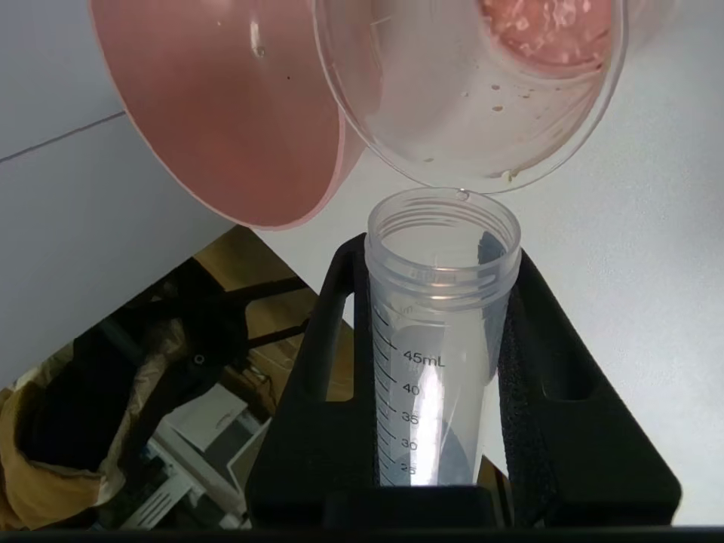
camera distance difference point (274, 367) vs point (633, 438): 2114 millimeters
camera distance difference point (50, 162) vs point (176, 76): 121 millimeters
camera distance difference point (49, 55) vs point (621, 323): 67 millimeters
